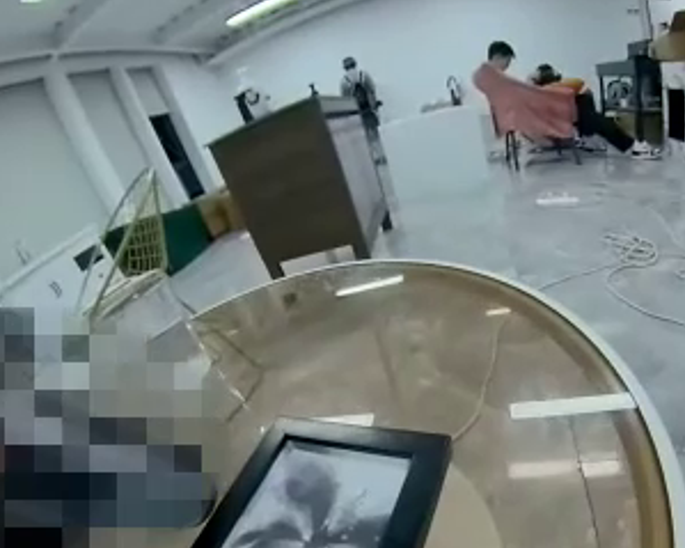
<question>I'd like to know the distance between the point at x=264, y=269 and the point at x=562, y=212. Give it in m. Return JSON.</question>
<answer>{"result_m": 1.758}</answer>
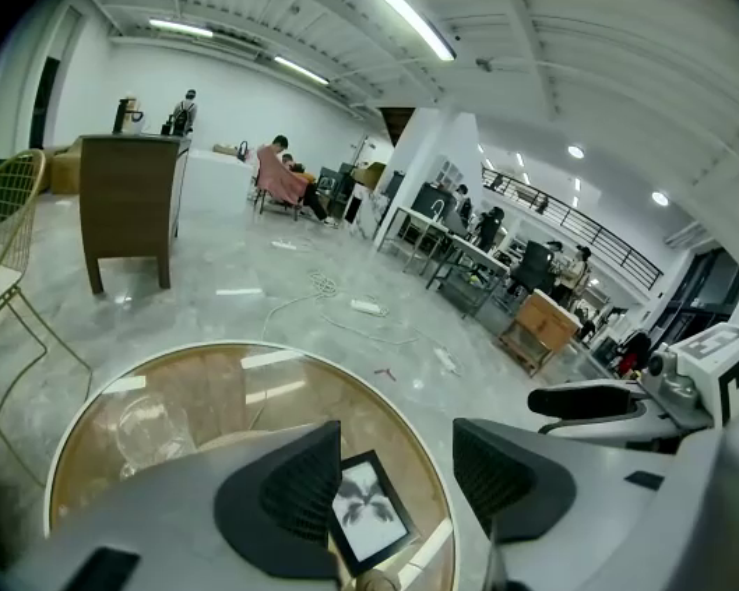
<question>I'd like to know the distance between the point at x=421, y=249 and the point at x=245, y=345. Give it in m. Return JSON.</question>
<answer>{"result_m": 3.267}</answer>
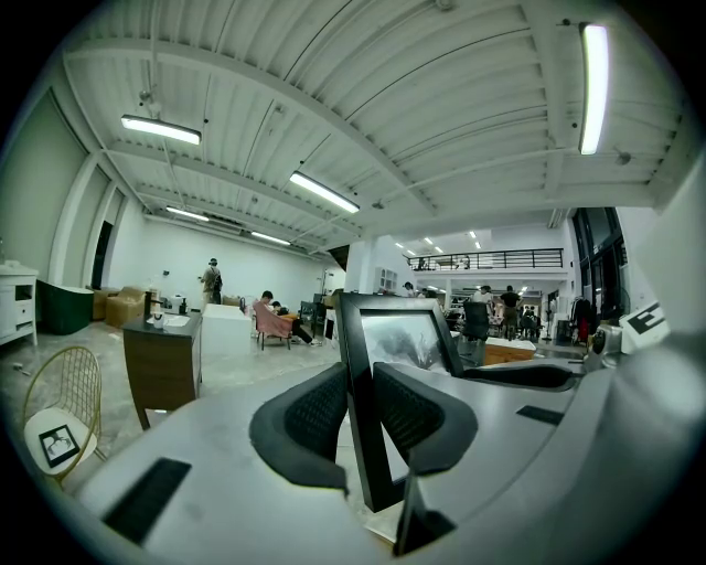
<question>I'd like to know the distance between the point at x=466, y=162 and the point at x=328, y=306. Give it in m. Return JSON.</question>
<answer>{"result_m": 4.057}</answer>
